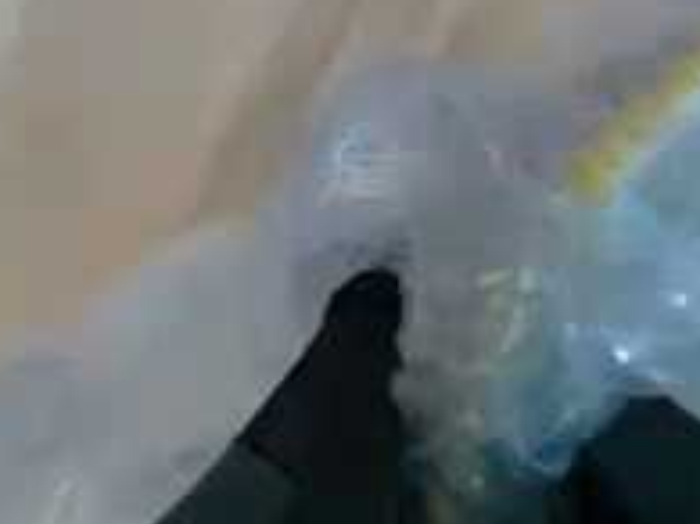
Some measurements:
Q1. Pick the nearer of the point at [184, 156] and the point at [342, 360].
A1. point at [342, 360]

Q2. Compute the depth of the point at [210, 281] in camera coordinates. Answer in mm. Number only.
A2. 271

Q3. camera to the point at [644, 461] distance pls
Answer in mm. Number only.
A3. 74

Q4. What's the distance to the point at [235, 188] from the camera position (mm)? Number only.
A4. 274

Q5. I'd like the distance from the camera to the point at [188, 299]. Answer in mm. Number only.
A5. 270

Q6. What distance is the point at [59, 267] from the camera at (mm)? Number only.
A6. 270

